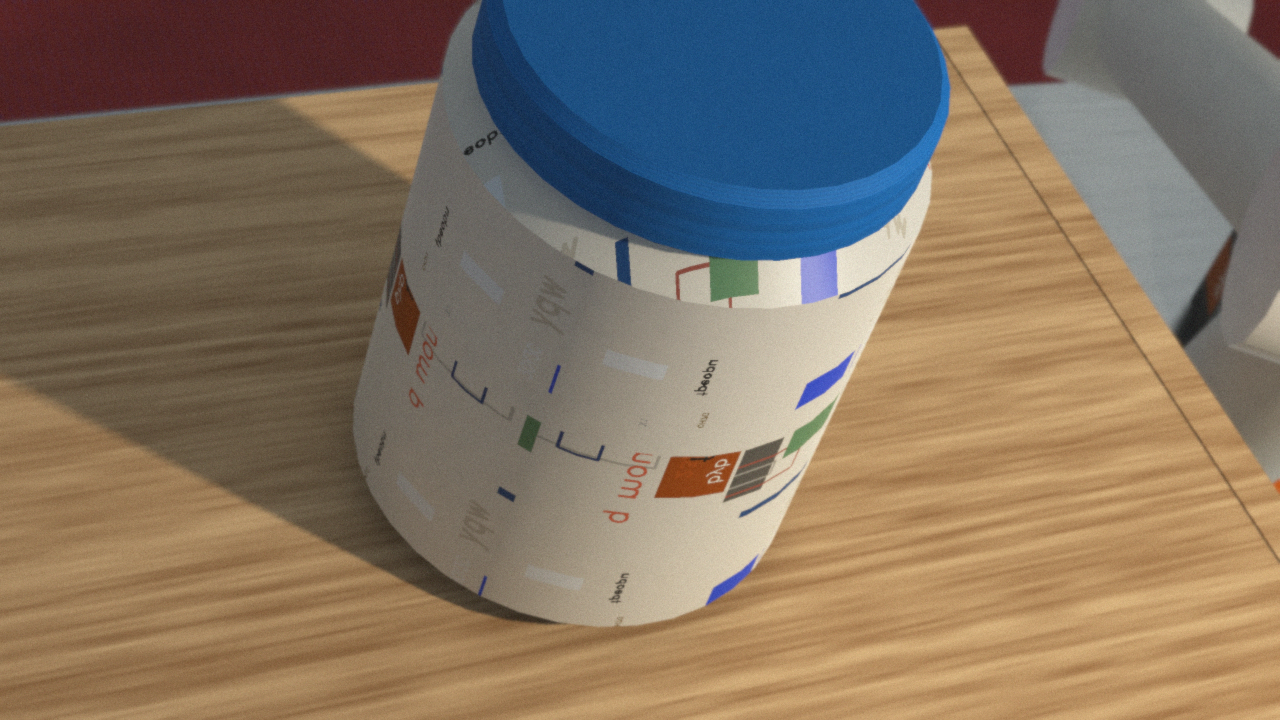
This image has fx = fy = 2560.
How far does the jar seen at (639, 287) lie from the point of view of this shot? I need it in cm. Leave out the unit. 37.9
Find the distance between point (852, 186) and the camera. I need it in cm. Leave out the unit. 37.7
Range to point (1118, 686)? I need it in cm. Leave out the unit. 46.9
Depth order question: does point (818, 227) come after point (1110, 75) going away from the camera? no
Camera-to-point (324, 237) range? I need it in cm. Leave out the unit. 49.4
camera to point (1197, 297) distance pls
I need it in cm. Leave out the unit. 123.7
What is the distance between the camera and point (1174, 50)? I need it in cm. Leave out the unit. 97.1
